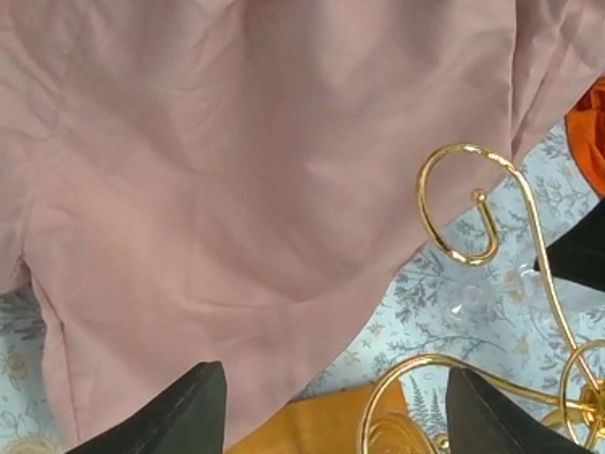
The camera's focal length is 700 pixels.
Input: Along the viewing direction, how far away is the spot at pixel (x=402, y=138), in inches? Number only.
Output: 14.0
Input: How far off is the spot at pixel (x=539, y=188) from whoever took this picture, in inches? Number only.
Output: 31.2
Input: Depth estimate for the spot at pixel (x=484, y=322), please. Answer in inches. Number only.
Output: 26.7
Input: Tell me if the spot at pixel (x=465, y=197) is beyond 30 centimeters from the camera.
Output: yes
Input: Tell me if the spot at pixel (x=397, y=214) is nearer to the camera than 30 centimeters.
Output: no
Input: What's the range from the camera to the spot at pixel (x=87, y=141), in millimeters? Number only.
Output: 423
